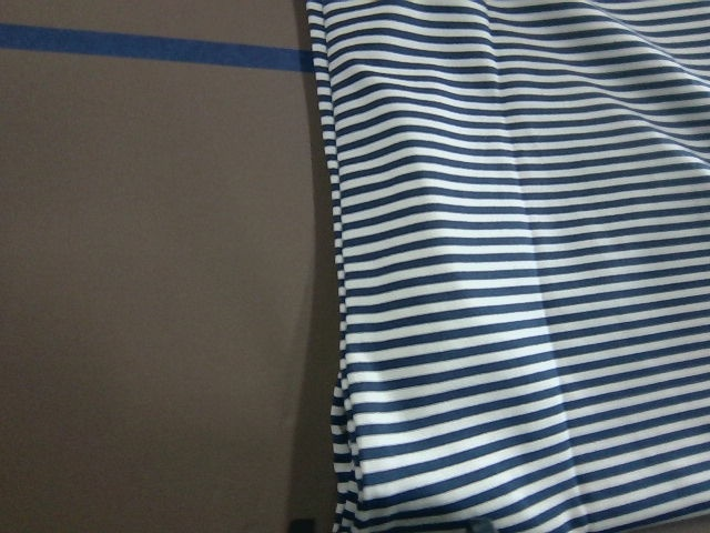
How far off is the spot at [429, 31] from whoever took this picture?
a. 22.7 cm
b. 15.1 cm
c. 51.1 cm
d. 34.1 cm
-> a.
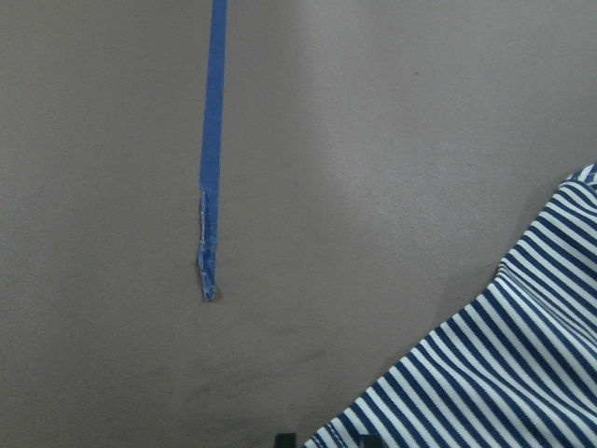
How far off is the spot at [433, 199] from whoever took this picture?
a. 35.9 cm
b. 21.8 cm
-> b.
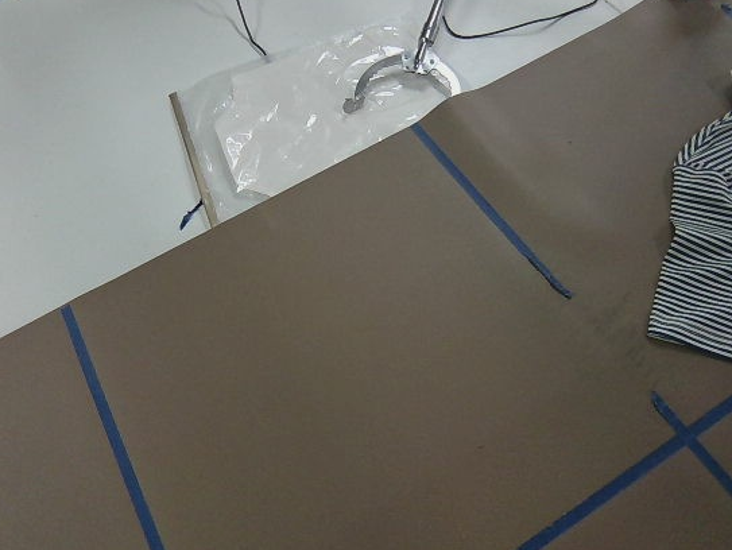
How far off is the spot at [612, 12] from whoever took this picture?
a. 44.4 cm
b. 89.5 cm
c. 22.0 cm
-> b.
